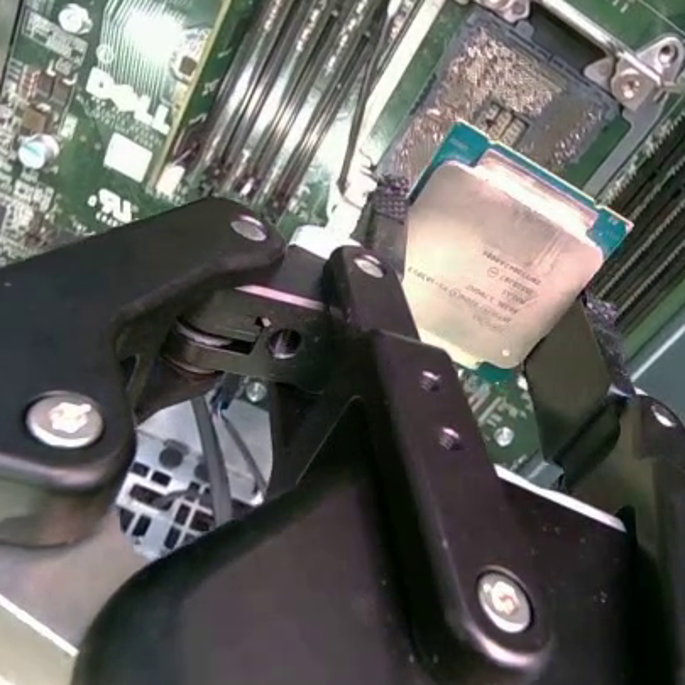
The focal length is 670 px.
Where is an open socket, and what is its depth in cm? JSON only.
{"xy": [523, 73], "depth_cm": 19.3}
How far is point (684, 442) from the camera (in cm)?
11.6
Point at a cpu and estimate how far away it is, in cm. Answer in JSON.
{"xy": [509, 252], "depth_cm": 14.2}
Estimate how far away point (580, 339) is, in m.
0.14
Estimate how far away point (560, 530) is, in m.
0.09
